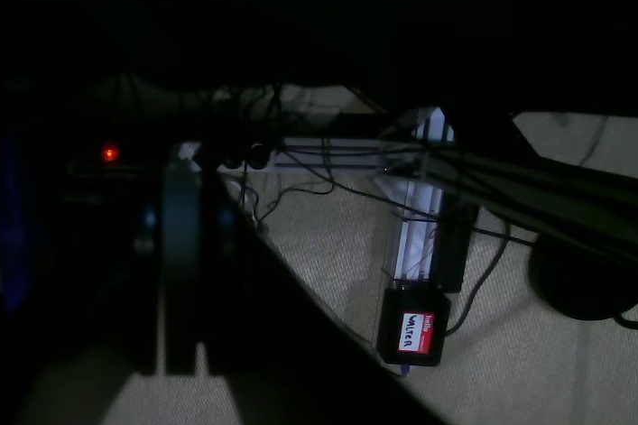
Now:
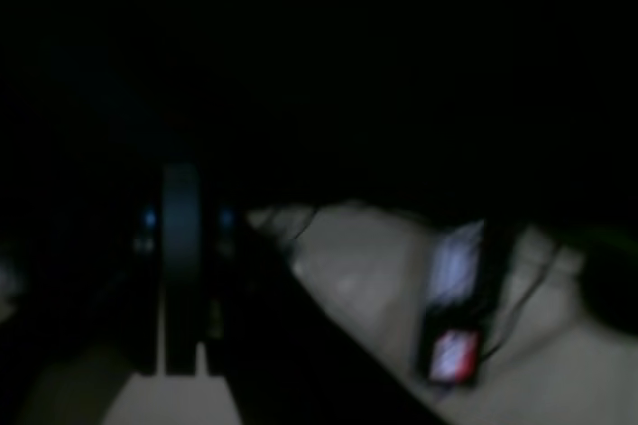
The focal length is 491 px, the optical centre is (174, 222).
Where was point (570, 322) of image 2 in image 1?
[524, 303]
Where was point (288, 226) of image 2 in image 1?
[257, 205]
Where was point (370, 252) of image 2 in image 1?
[335, 234]
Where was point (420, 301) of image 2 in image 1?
[382, 282]
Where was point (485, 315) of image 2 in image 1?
[444, 295]
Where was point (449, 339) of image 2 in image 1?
[411, 319]
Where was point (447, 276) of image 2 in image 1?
[406, 258]
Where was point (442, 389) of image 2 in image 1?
[404, 368]
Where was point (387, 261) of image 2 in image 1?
[352, 243]
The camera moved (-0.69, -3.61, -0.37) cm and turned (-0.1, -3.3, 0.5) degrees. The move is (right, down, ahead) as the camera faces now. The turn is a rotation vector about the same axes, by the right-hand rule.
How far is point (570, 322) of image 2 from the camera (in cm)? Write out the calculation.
Same point in image 1: (524, 303)
Lens distortion: small
Corrected for the turn = (524, 303) rotated by (0.1, 3.3, -0.5) degrees = (569, 302)
Disparity in y = 302 - 322 = -20 px
Pixels from centre = 302 - 222 = 80 px
Depth = (focal length * move down - pixels from centre * move ahead) / disparity = (491 * (-3.61) - 80 * (-0.37)) / (-20) = (-1772.51 - (-29.6)) / (-20) = -1742.91 / (-20) = 87.1 cm
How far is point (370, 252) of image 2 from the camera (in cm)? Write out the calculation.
Same point in image 1: (335, 234)
Lens distortion: small
Corrected for the turn = (335, 234) rotated by (0.1, 3.3, -0.5) degrees = (367, 232)
Disparity in y = 232 - 252 = -20 px
Pixels from centre = 232 - 222 = 10 px
Depth = (focal length * move down - pixels from centre * move ahead) / disparity = (491 * (-3.61) - 10 * (-0.37)) / (-20) = (-1772.51 - (-3.7)) / (-20) = -1768.81 / (-20) = 88.4 cm
